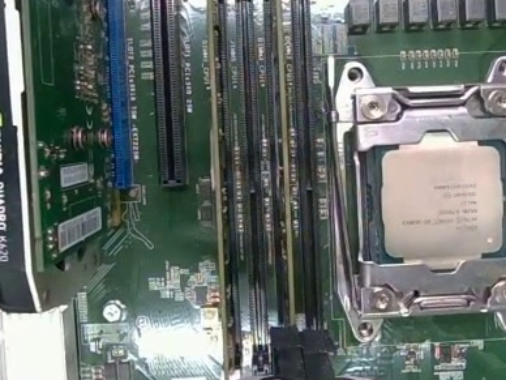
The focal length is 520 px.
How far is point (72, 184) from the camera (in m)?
0.139
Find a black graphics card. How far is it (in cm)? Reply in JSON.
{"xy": [3, 120], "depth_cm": 12.0}
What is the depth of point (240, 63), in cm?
18.7
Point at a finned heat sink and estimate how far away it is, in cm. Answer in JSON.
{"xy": [3, 361], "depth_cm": 18.1}
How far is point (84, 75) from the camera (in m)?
0.151
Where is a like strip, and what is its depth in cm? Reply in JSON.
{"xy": [221, 161], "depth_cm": 18.4}
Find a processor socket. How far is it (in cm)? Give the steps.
Pixel: (440, 204)
Edges: (433, 86), (443, 314)
Size in the image = √((443 − 433)² + (314 − 86)²) = 228 px
Physical size ≈ 8.3 cm
Depth = focal length × physical size ÷ size in the image = 520 × 8.3 ÷ 228 = 18.9 cm
